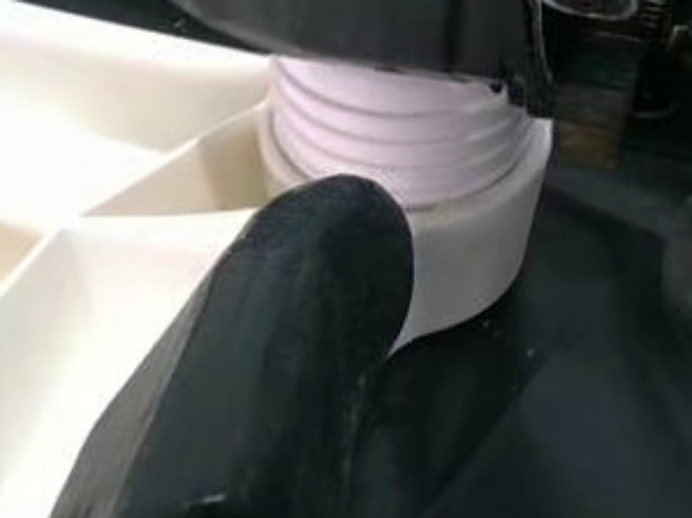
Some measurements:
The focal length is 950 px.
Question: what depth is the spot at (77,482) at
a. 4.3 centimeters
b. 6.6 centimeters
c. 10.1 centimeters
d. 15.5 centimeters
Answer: b

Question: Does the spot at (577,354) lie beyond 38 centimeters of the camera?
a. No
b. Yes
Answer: a

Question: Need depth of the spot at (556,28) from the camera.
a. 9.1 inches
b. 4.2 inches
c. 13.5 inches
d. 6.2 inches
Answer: b

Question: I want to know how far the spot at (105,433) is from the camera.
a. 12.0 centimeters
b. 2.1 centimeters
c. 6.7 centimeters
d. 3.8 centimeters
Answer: c

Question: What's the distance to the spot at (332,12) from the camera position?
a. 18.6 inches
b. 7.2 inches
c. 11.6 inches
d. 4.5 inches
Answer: d

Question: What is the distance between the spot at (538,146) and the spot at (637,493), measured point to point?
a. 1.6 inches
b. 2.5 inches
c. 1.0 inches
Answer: b

